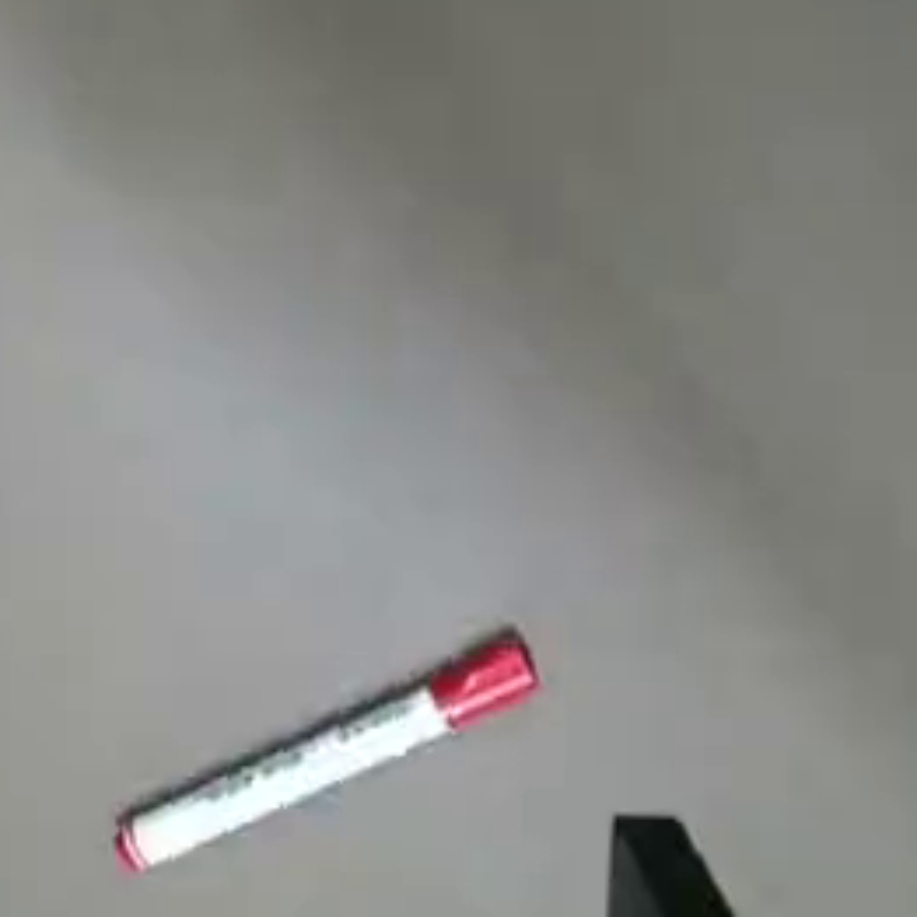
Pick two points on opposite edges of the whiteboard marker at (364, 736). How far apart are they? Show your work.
Physical size ≈ 14.5 cm
Endpoints: (119, 856), (531, 656)
Size in the image = √((531 - 119)² + (856 - 656)²) = 458 px
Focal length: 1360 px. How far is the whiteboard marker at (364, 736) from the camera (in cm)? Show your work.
Depth = focal length × physical size / size in the image = 1360 × 14.5 / 458 = 43.1 cm
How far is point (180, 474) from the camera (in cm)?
40.3
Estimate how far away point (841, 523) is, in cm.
40.7
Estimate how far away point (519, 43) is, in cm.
37.0
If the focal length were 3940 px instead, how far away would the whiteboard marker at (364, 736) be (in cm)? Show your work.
Depth = focal length × physical size / size in the image = 3940 × 14.5 / 458 = 124.7 cm
